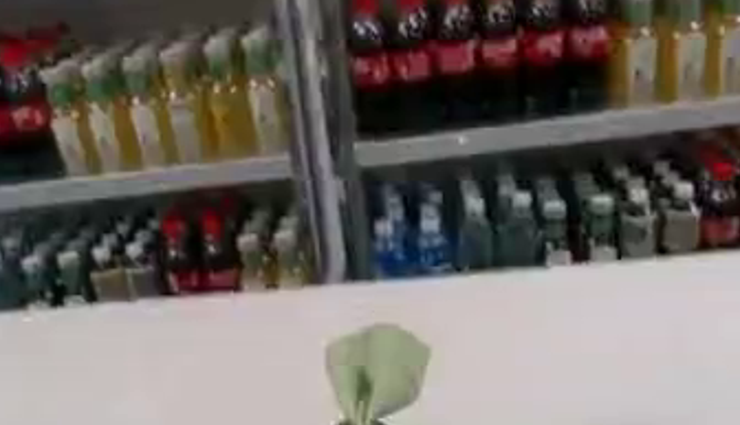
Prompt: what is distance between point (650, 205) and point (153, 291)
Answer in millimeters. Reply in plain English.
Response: Measured in 3D, the distance from point (650, 205) to point (153, 291) is 921 millimeters.

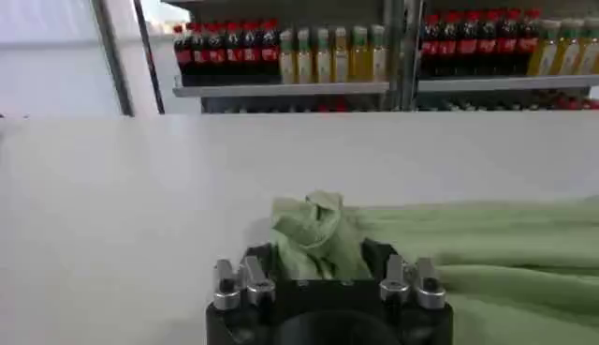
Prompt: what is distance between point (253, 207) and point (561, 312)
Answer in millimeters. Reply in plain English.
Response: Measured in 3D, the distance from point (253, 207) to point (561, 312) is 238 millimeters.

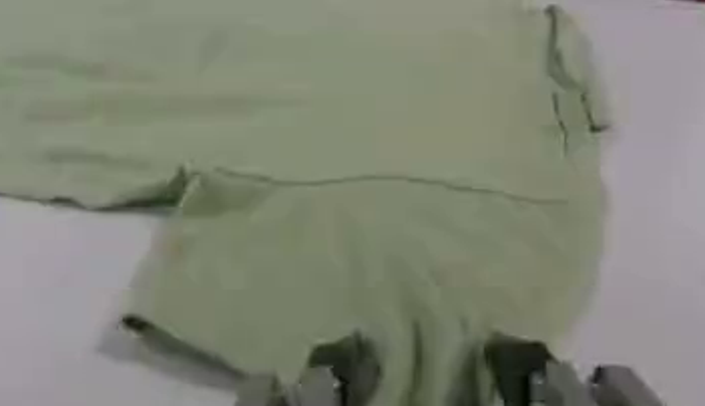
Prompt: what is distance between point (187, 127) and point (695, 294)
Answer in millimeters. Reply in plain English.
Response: Measured in 3D, the distance from point (187, 127) to point (695, 294) is 257 millimeters.

